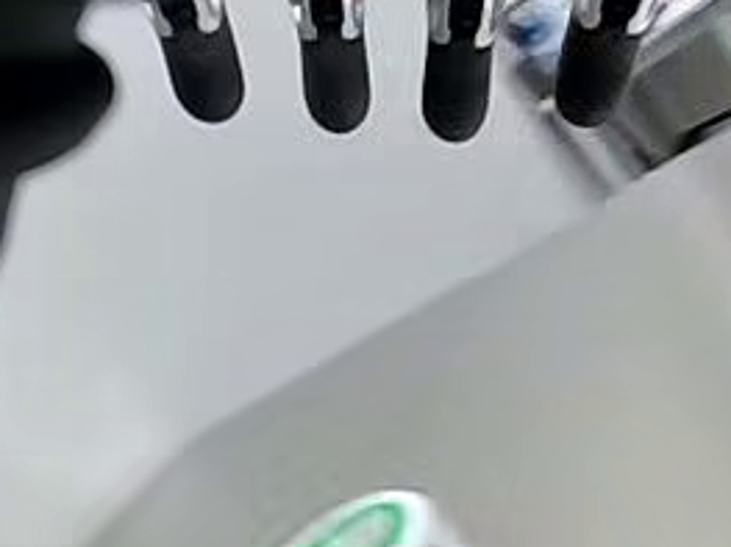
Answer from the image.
farther one between the point at (357, 26) and the point at (170, 387) ... the point at (170, 387)
less depth (the point at (357, 98) vs the point at (81, 367)) ... the point at (357, 98)
est. distance the point at (357, 98) to the point at (81, 367) ... 628 millimeters
the point at (34, 501) depth ... 726 millimeters
